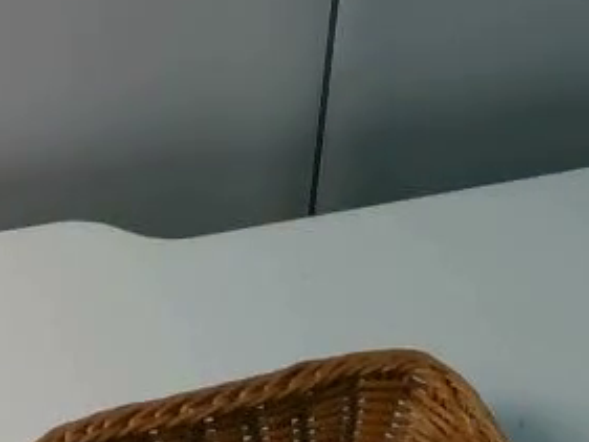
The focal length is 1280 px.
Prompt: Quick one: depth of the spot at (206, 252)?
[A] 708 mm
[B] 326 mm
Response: [A] 708 mm

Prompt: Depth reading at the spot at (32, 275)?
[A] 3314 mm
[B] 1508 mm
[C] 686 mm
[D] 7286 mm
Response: [C] 686 mm

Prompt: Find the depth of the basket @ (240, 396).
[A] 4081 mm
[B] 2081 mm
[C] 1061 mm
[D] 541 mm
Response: [D] 541 mm

